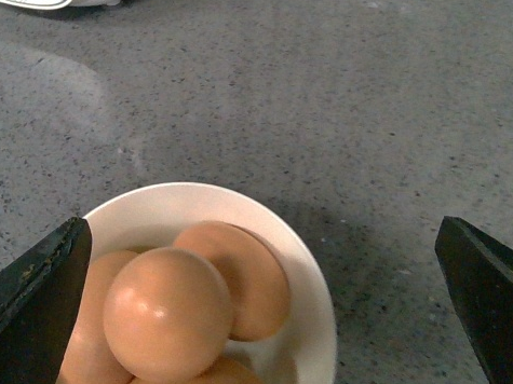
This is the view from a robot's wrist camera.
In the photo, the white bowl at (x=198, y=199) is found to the left of the gripper.
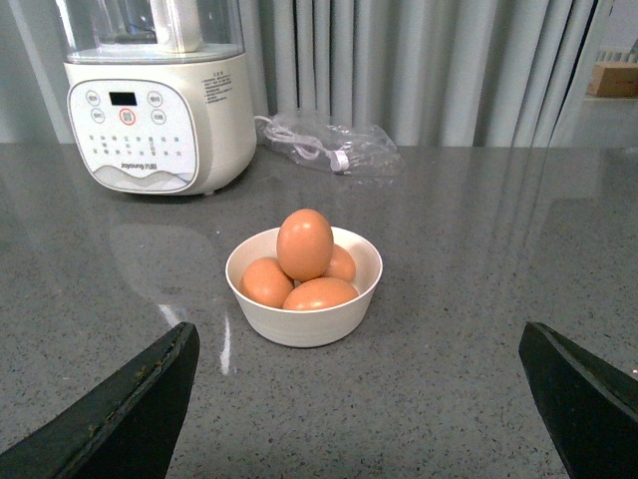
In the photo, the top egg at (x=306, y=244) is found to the left of the gripper.
